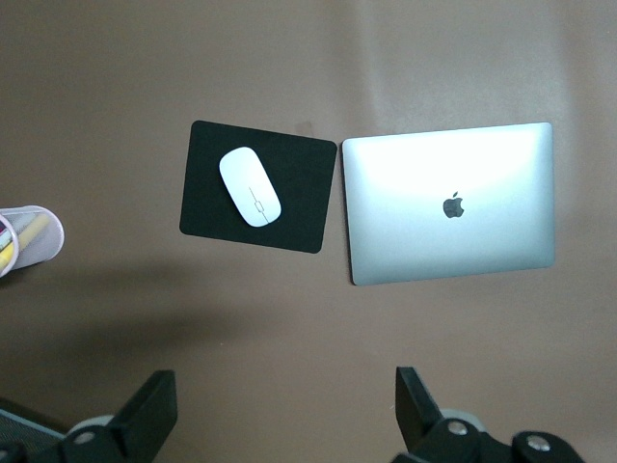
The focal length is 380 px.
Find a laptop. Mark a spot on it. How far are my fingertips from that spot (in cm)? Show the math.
Where the fingertips would meet: at (288, 377), depth: about 16.4 cm
Laptop: at (450, 203), depth: about 53.5 cm
Forward = object depth - fingertip depth = 53.5 - 16.4 = 37.1 cm
Right of the fingertips: about 21.0 cm
Down from the fingertips: about -10.9 cm
Straight-line distance = sqrt(forward^2 + right^2 + down^2) = sqrt(37.1^2 + 21.0^2 + (-10.9)^2) = 44.0 cm
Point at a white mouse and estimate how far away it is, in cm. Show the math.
Location: (245, 177)
Edge pixels: (231, 151), (267, 223)
Apparent size = sqrt((267 - 231)^2 + (223 - 151)^2) = 80 px
Actual size: about 11.0 cm
Depth = focal length * actual size / apparent size = 380 * 11.0 / 80 = 52.2 cm
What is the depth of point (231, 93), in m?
0.514
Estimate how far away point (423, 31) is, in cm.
51.2
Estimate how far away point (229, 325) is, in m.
0.553
